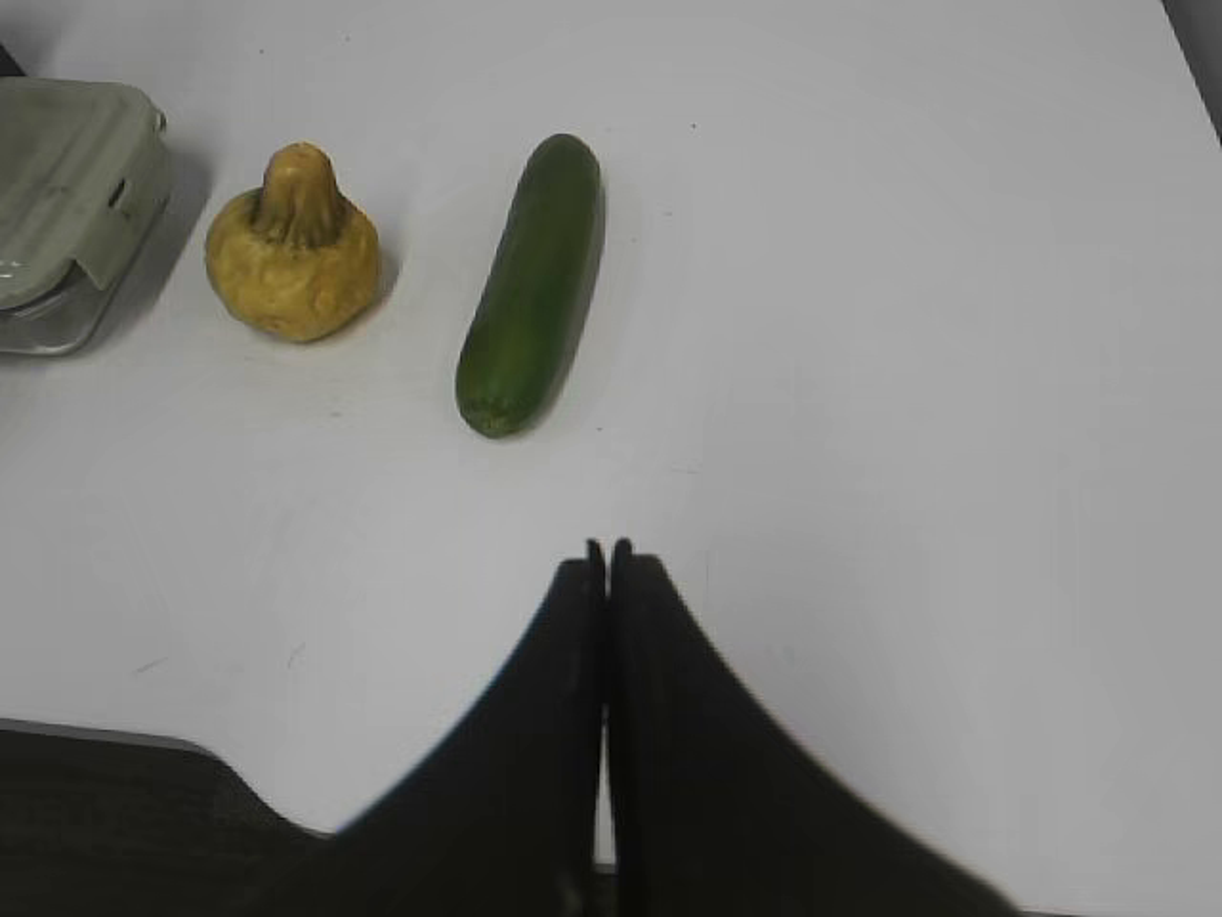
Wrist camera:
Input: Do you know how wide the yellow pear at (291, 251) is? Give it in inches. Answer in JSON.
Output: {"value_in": 2.7}
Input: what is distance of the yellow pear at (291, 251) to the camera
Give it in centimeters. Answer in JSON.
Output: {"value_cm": 38.9}
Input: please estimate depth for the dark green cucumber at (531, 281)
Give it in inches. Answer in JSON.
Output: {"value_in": 15.7}
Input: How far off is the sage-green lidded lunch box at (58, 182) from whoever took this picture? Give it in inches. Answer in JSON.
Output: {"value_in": 15.8}
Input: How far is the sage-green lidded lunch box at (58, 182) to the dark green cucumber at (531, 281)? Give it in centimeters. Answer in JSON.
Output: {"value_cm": 20.6}
